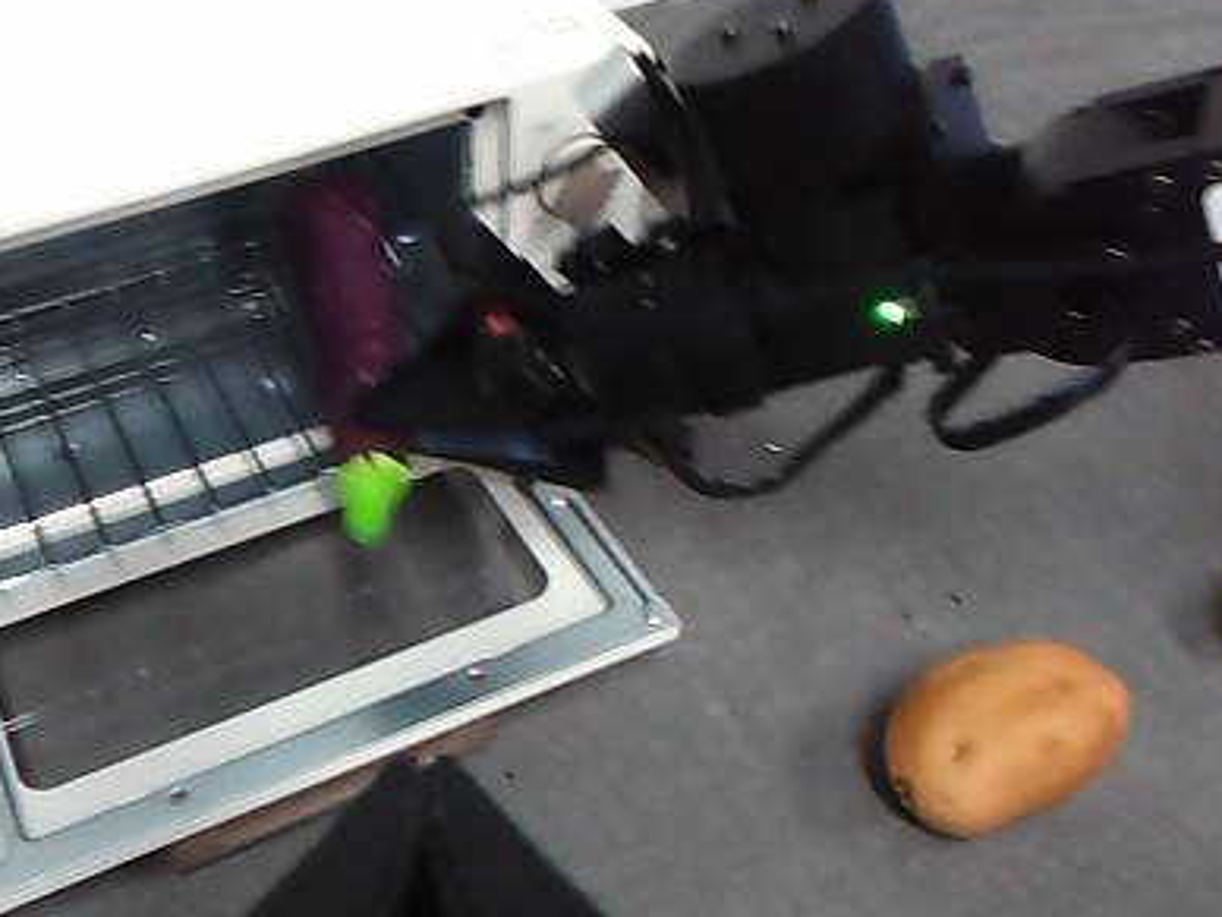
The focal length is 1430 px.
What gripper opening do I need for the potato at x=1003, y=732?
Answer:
I'd say 6.0 cm.
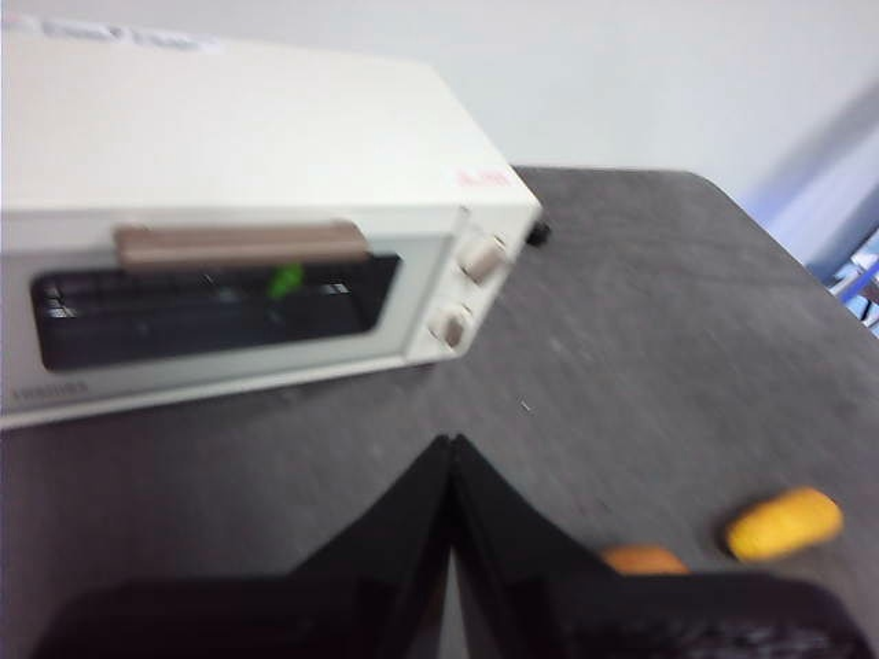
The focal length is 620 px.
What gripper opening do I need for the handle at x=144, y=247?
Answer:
I'd say 2.2 cm.
